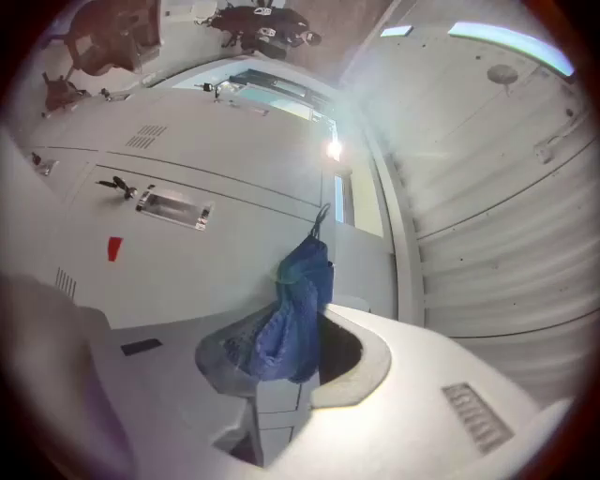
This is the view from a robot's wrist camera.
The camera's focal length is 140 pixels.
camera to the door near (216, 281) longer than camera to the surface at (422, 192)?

nope

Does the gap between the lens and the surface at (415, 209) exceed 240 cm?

nope

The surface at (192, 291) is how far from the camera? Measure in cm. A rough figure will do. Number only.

12

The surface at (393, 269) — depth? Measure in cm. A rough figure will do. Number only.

88

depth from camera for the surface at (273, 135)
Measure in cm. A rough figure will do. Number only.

24

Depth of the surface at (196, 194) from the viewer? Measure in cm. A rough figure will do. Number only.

15

